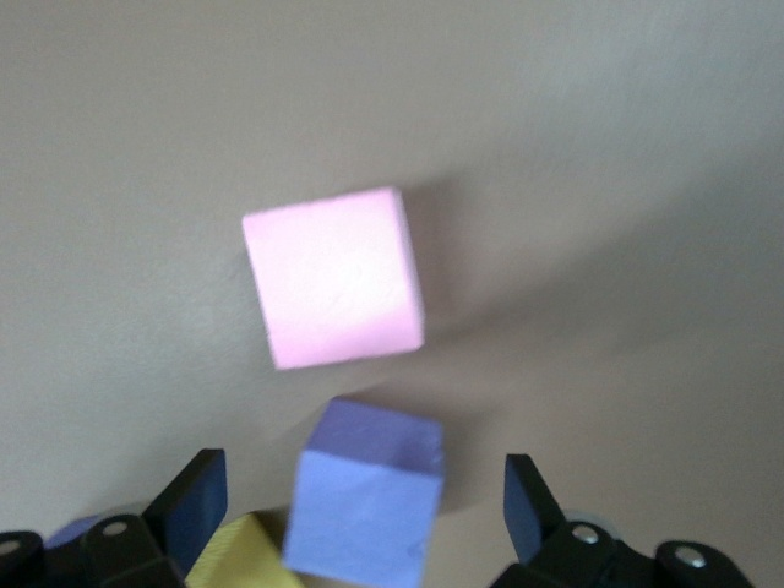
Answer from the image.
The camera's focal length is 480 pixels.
[request] Looking from the camera, on which side of the purple block at 371,462 would you find the yellow block at 240,557, left or right?
[reply] Left
[request] If you swept your eyes up from the bottom edge of the picture, which of the pink cube at 331,260 or the yellow block at 240,557 would you come to first?
[reply] The yellow block
[request] Compared with the purple block at 371,462, does the yellow block at 240,557 have more room between it and the photo's top edge?
[reply] Yes
[request] Sweeping a sheet leftward across the whole view, which ends up covered first: the purple block at 371,462 or the yellow block at 240,557?
[reply] The purple block
